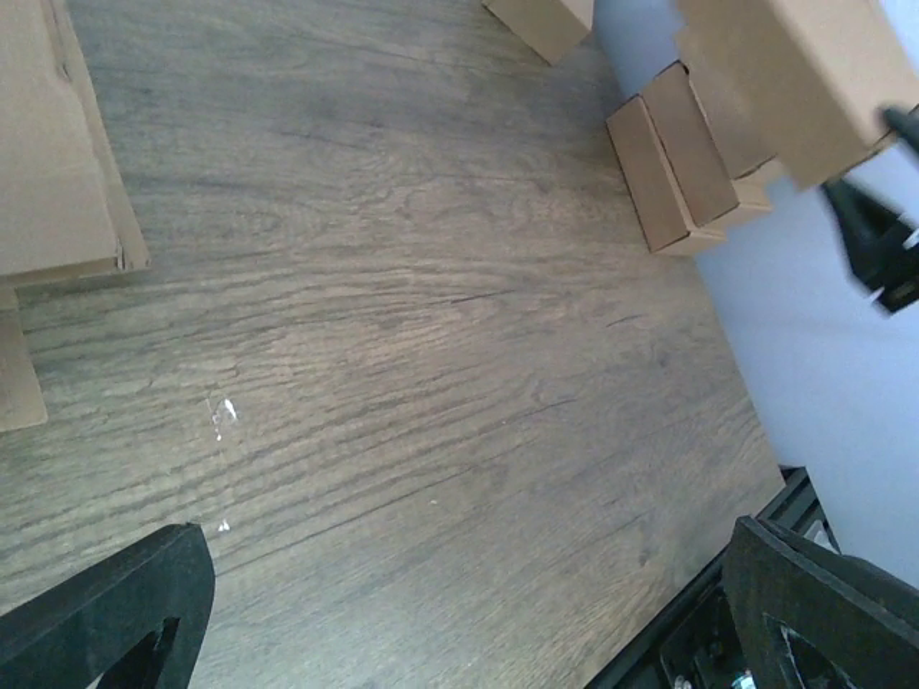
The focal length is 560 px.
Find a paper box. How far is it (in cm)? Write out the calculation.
Location: (722, 201)
Edges: (650, 84), (739, 223)
Size in pixels = sqrt((739 - 650)**2 + (223 - 84)**2) = 165 px
Real size ~ 19.0 cm
Depth = focal length * real size / size in pixels = 560 * 19.0 / 165 = 64.5 cm
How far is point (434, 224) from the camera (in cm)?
45.7
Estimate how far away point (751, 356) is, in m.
0.742
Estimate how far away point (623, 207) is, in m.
0.654
